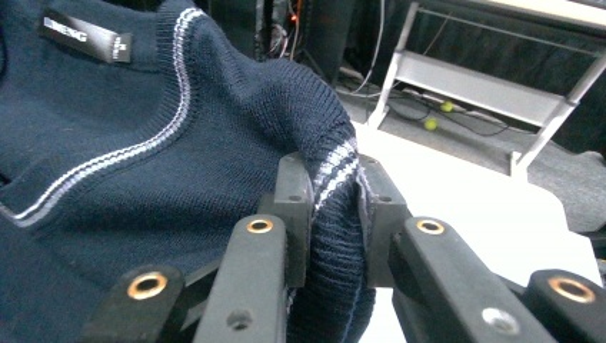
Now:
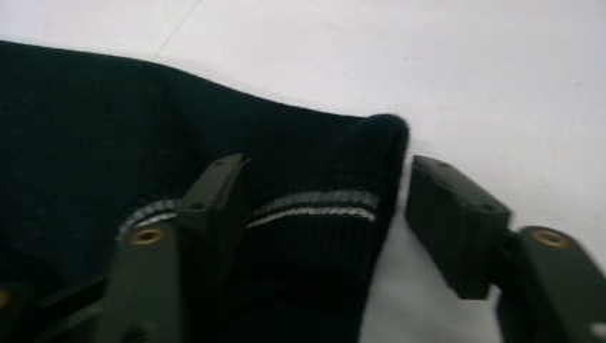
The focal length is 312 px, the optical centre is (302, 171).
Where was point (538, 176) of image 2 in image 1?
out of view
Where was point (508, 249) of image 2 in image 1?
on the gripper
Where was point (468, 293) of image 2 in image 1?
on the gripper
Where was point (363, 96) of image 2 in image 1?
out of view
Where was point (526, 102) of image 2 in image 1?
out of view
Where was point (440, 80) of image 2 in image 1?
out of view
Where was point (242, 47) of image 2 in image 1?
out of view
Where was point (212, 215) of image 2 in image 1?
on the gripper
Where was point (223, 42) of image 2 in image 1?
out of view
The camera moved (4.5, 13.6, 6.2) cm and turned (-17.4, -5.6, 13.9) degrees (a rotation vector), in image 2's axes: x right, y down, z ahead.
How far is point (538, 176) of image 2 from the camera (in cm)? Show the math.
In image 1: out of view, so can't triangulate
Estimated depth ≈ 11.3 cm
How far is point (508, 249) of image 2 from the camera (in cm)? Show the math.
In image 1: it moves with the camera, so can't triangulate
Estimated depth ≈ 6.9 cm
